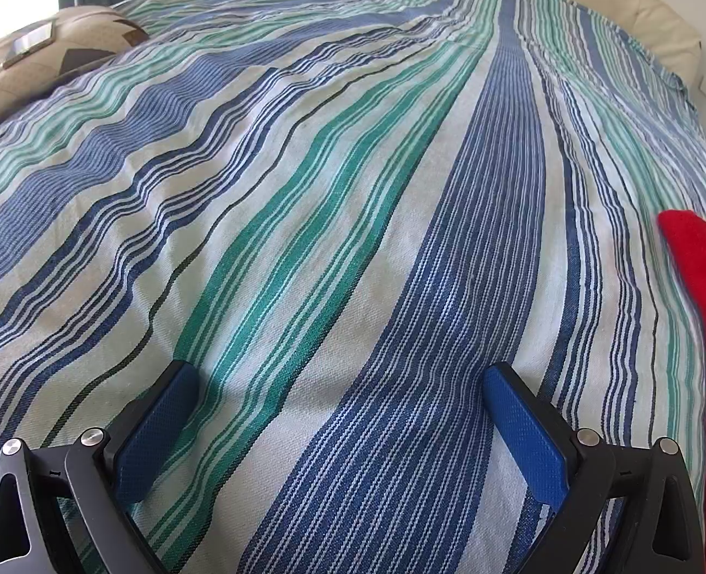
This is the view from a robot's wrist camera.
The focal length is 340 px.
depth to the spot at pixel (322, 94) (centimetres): 16.7
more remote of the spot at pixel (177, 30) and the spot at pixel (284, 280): spot at pixel (177, 30)
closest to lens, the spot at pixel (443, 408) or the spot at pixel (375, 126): spot at pixel (443, 408)
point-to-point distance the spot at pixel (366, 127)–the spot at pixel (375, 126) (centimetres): 0.5
